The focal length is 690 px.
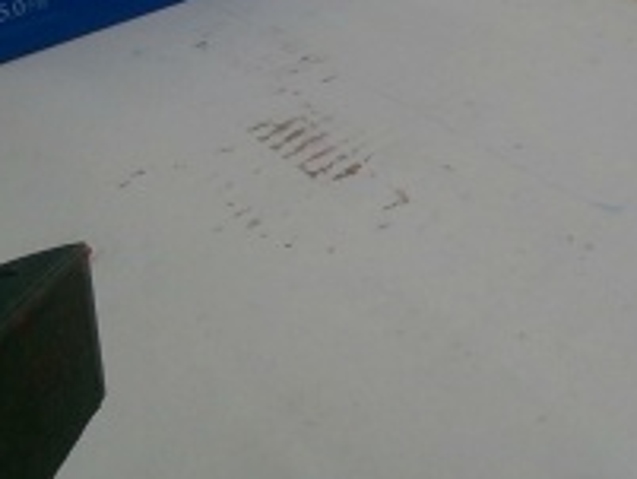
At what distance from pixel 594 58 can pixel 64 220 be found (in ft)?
1.155

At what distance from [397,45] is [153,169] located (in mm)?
201

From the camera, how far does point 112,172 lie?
42.9 cm

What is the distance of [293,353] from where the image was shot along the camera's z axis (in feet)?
1.005

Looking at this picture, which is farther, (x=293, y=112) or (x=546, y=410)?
(x=293, y=112)

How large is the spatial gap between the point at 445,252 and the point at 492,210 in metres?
0.039

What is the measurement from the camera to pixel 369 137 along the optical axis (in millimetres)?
419

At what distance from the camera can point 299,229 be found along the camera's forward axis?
0.366 m

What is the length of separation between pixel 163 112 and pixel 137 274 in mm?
157

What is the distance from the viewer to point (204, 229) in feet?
1.238

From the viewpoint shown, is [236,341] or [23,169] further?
[23,169]

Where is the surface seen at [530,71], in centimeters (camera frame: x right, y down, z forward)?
(14.2, -11.2, 45.0)

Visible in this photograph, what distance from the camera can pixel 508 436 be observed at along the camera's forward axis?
260 millimetres

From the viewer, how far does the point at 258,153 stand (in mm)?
423

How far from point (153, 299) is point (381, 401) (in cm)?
12.8

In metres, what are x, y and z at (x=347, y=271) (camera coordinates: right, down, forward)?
(0.014, 0.015, 0.338)

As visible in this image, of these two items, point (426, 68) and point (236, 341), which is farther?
point (426, 68)

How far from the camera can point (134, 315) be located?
0.337 metres

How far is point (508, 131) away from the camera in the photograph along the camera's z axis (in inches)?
15.86

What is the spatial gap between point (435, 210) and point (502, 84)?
13.3 cm

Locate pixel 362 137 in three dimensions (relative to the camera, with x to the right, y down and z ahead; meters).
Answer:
(0.028, -0.062, 0.420)
